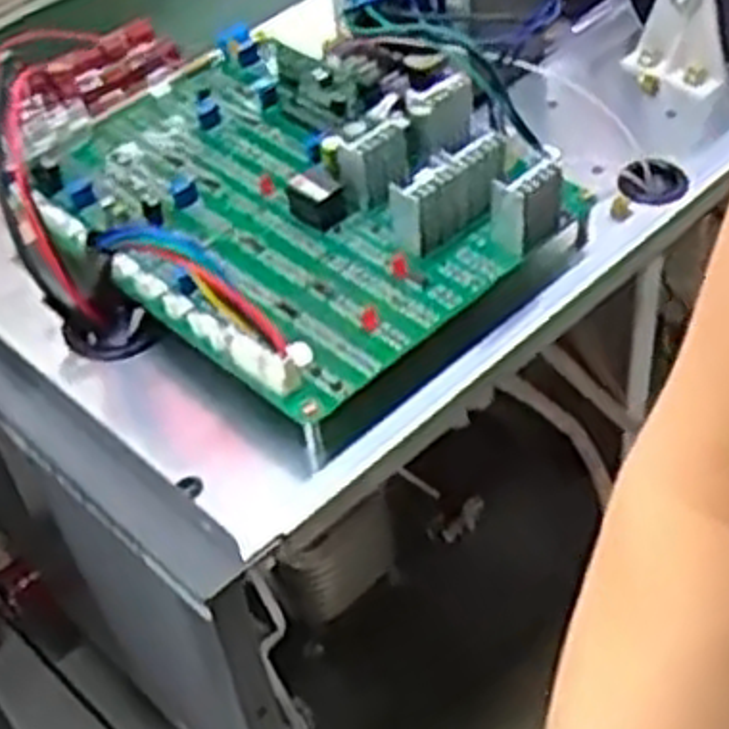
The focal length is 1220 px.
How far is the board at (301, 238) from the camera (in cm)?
51.4
